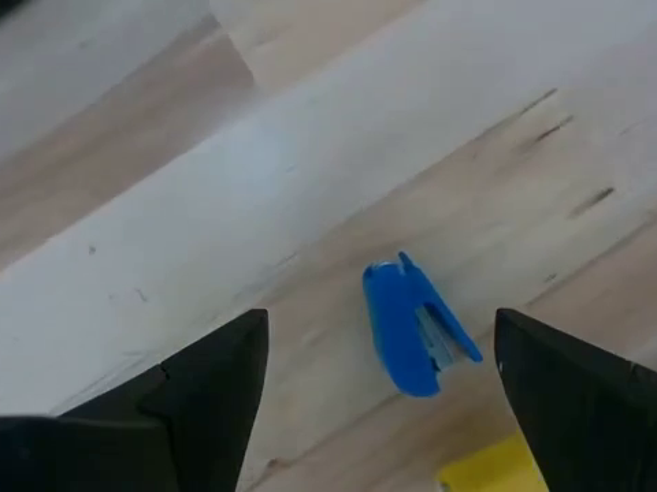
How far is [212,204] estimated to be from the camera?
0.442ft

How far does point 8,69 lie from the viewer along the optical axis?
131 mm

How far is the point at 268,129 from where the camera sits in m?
0.134

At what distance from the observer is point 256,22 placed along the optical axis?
133mm

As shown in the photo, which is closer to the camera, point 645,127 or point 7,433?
point 7,433

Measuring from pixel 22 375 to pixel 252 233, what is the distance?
0.081 meters

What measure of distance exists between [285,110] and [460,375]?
3.89 inches

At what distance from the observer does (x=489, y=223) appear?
13.7 centimetres

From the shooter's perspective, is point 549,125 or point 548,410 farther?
point 549,125

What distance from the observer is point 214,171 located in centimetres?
13.4

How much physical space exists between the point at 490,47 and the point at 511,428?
0.121 meters

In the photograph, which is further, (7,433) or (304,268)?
(304,268)

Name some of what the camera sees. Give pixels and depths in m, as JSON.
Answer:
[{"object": "small blue stapler", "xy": [414, 328], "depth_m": 0.123}]

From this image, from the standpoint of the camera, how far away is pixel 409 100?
135mm

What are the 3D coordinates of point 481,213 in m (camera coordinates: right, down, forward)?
(0.048, -0.010, 0.137)

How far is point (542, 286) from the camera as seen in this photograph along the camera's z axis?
0.453ft

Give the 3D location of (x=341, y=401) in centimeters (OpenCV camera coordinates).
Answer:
(0.4, 4.9, 13.8)

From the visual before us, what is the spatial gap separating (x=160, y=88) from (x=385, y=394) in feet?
0.379
